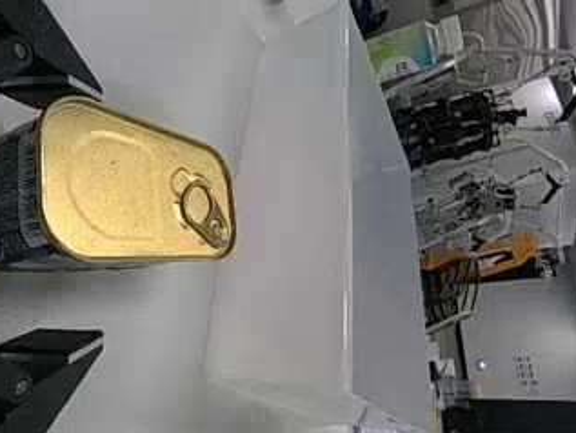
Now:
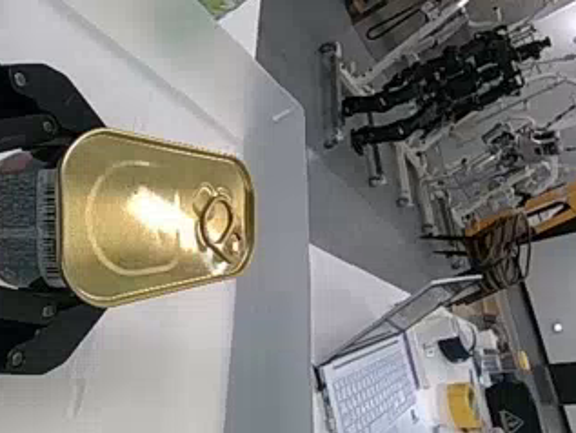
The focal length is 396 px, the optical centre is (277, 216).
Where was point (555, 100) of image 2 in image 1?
[517, 162]
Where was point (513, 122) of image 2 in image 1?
[477, 173]
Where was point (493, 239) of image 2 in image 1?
[448, 276]
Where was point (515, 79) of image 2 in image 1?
[492, 138]
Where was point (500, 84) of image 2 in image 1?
[478, 140]
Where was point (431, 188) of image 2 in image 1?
hidden
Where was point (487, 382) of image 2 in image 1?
[442, 405]
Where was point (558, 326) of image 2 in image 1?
[483, 364]
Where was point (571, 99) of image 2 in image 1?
[531, 163]
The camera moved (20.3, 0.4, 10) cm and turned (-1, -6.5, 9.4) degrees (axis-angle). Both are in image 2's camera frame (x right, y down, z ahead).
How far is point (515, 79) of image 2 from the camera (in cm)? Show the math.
Match in image 1: (492, 138)
Lens distortion: small
With the camera's turn undone = (492, 138) rotated by (1, 6.5, -9.4) degrees = (537, 84)
Shift in x = 537 - 515 = 22 px
Pixels from centre = 537 - 277 = 260 px
Depth = (focal length * move right - pixels from centre * move ahead) / shift = (396 * 20.3 - 260 * 10) / 22 = (8038.8 - 2600) / 22 = 5438.8 / 22 = 247.2 cm
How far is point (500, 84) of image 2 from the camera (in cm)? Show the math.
Match in image 1: (478, 140)
Lens distortion: small
With the camera's turn undone = (478, 140) rotated by (1, 6.5, -9.4) degrees = (522, 90)
Shift in x = 522 - 500 = 22 px
Pixels from centre = 522 - 277 = 245 px
Depth = (focal length * move right - pixels from centre * move ahead) / shift = (396 * 20.3 - 245 * 10) / 22 = (8038.8 - 2450) / 22 = 5588.8 / 22 = 254.0 cm
